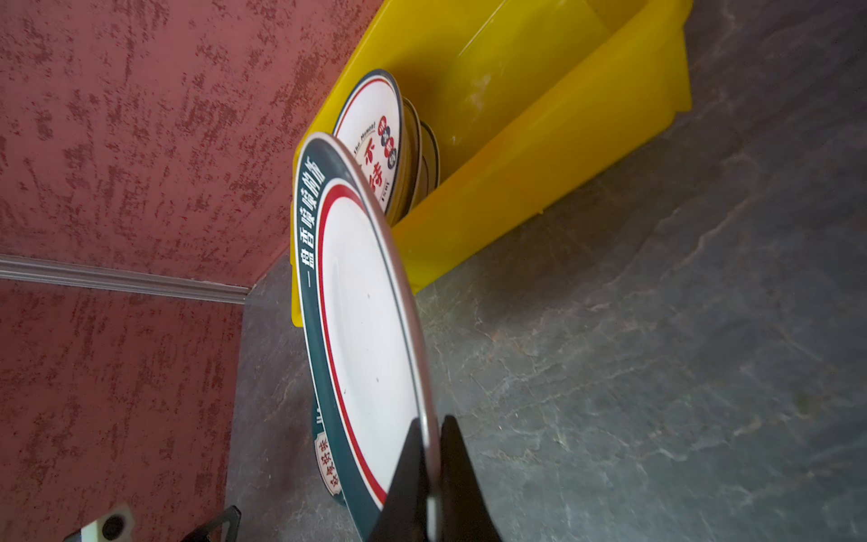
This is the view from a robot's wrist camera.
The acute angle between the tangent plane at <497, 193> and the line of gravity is 6 degrees.
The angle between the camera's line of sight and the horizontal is 44 degrees.
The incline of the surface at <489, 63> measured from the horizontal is 3 degrees.
